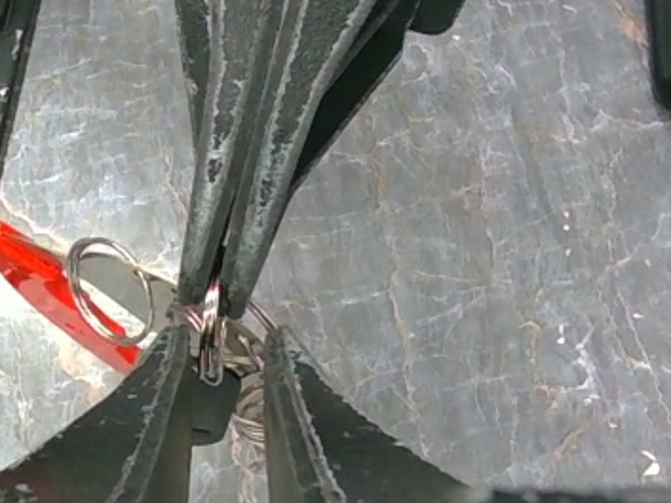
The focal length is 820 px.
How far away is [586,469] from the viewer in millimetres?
402

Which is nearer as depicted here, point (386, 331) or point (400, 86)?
point (386, 331)

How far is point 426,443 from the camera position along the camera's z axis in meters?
0.392

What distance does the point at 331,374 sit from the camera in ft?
1.293

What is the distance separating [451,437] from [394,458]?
12.47 inches

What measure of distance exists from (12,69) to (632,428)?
359mm

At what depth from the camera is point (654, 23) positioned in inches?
19.15

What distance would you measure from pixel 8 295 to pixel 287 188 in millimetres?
284

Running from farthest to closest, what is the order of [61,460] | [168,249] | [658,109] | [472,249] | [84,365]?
[658,109] → [472,249] → [168,249] → [84,365] → [61,460]

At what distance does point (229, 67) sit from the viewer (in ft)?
0.424

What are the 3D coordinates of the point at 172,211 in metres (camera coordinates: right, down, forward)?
(-0.083, -0.020, 0.405)

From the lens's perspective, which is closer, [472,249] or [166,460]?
[166,460]

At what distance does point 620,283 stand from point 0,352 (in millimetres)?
309

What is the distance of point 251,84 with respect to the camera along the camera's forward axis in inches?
5.13

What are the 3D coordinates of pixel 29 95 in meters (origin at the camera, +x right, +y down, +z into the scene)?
(-0.159, -0.081, 0.411)

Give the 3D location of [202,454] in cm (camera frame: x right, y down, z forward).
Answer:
(-6.1, 9.3, 37.1)

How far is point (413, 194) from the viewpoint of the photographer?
43.2 centimetres

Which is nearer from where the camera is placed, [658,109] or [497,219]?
[497,219]

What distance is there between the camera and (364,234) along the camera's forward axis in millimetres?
420

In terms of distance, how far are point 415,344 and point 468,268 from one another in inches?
1.94

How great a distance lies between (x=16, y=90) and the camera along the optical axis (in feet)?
1.359

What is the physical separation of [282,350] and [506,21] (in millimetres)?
390

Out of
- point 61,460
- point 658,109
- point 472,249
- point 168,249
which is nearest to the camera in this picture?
point 61,460
